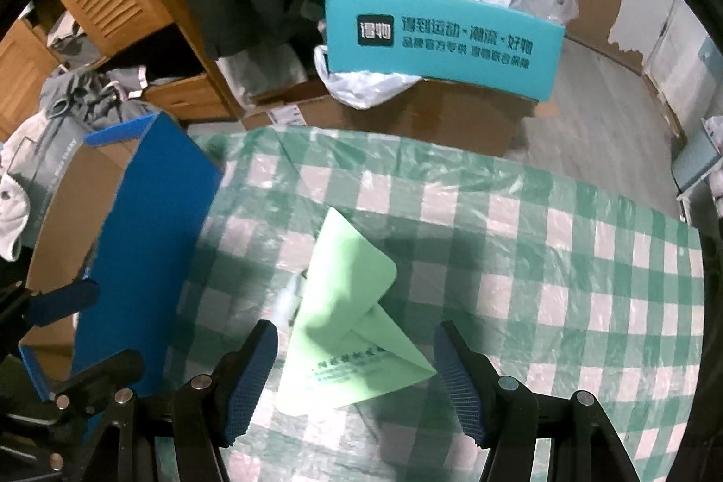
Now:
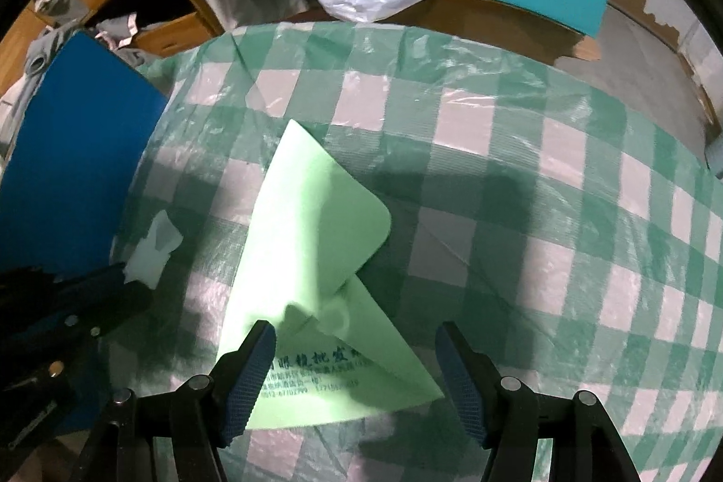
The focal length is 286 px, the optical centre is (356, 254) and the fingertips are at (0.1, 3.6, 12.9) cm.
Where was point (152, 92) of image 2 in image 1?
[212, 170]
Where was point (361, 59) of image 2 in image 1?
[372, 163]
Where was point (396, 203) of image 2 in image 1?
[399, 259]
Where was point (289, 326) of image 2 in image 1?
[337, 337]
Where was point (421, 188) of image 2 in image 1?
[414, 249]
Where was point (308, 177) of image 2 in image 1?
[344, 245]
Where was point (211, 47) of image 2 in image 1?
[260, 140]
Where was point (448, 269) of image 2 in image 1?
[432, 296]
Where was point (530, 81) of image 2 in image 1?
[481, 172]
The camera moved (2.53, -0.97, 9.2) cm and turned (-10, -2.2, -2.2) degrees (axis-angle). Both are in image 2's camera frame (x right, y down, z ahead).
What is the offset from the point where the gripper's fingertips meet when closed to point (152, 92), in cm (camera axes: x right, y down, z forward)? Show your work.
In image 1: (212, 170)
Lens distortion: too large to triangulate
Depth ≈ 15.4 cm
Right of the camera ≈ -16.0 cm
Down from the camera ≈ -12.7 cm
Offset = (right, down, depth) - fingertips = (-16.0, -12.7, 15.4) - (0.1, 3.6, 12.9) = (-16.1, -16.3, 2.5) cm
Between the fingers? no
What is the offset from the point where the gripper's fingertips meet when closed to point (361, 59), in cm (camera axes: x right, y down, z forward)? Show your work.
In image 1: (372, 163)
Lens distortion: too large to triangulate
Depth ≈ 13.9 cm
Right of the camera ≈ 0.3 cm
Down from the camera ≈ -11.3 cm
Offset = (right, down, depth) - fingertips = (0.3, -11.3, 13.9) - (0.1, 3.6, 12.9) = (0.2, -14.9, 1.0) cm
Between the fingers? no
